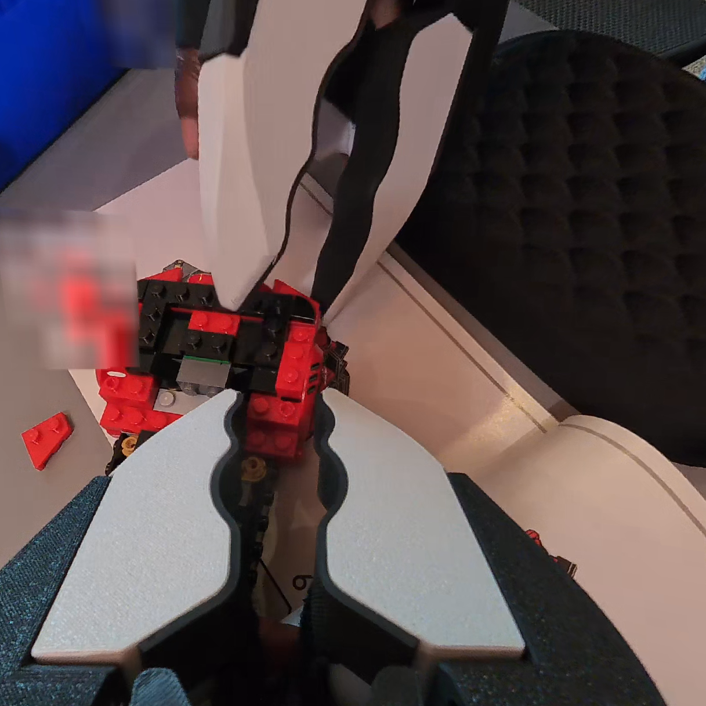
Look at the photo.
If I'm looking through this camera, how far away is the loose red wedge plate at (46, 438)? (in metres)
Looking through the camera, the loose red wedge plate at (46, 438) is about 0.148m away.
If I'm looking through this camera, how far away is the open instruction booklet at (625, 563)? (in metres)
Looking through the camera, the open instruction booklet at (625, 563) is about 0.123m away.
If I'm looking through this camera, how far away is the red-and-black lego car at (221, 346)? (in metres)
Looking through the camera, the red-and-black lego car at (221, 346) is about 0.139m away.
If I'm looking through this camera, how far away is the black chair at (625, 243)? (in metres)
Looking through the camera, the black chair at (625, 243) is about 0.179m away.
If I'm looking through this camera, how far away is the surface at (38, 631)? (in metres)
Looking through the camera, the surface at (38, 631) is about 0.054m away.
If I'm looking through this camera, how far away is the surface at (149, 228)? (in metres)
Looking through the camera, the surface at (149, 228) is about 0.199m away.
